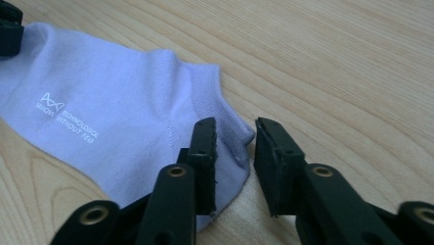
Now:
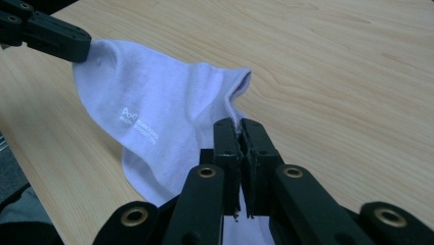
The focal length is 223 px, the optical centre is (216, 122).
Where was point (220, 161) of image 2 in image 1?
on the gripper
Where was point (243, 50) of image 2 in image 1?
[334, 75]
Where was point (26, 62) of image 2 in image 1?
out of view
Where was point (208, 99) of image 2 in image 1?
moved
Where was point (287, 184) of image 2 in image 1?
on the gripper
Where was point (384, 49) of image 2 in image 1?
out of view
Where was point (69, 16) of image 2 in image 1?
out of view
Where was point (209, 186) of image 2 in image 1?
on the gripper
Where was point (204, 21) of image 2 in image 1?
[234, 0]
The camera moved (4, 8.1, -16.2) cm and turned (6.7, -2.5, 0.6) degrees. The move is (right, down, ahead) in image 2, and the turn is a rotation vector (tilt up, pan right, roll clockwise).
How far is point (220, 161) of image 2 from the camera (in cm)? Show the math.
Same point in image 1: it moves with the camera, so can't triangulate
Depth: about 7.7 cm
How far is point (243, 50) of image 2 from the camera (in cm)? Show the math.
Same point in image 1: (334, 75)
Lens distortion: small
Corrected for the turn = (334, 75) rotated by (-6.7, 2.5, -0.6) degrees = (344, 100)
Shift in x = 344 - 243 = 101 px
Pixels from centre = 344 - 216 = 128 px
Depth = (focal length * move right - pixels from centre * move ahead) / shift = (223 * 4 - 128 * (-16.2)) / 101 = (892 - (-2073.6)) / 101 = 2965.6 / 101 = 29.4 cm
